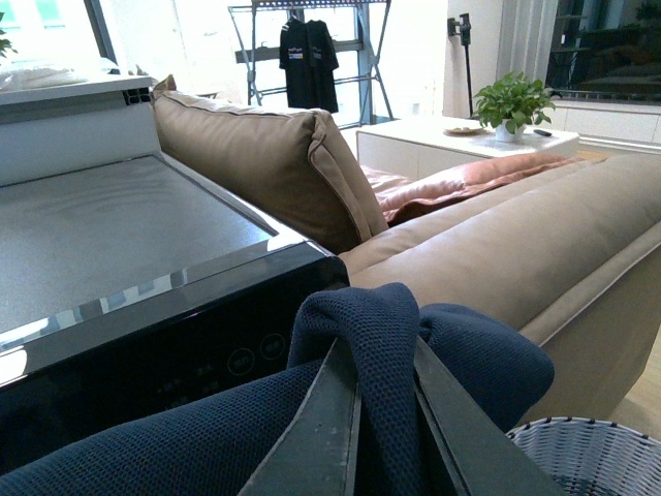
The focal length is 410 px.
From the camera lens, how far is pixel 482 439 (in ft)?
0.202

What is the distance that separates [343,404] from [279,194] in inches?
25.34

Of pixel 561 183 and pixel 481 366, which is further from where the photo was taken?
pixel 561 183

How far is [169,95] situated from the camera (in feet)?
3.591

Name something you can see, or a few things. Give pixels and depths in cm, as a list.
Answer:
- tan sofa (496,249): 55.0 cm
- dark navy clothes (362,321): 8.0 cm

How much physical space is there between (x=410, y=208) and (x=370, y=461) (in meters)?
0.994

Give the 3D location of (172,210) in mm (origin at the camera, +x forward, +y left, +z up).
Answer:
(422, 161, 45)

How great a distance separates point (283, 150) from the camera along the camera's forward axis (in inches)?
25.41

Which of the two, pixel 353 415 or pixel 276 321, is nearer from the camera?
pixel 353 415

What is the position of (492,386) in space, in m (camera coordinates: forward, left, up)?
(0.105, -0.042, -0.034)

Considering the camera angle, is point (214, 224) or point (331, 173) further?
point (331, 173)

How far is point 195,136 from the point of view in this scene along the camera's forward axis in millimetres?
888

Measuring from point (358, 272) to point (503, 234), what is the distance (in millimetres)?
217

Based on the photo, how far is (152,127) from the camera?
2.216 feet

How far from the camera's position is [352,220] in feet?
2.249

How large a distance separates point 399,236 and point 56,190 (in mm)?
473

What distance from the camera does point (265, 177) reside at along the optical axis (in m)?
0.689

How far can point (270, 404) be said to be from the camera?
0.090 meters
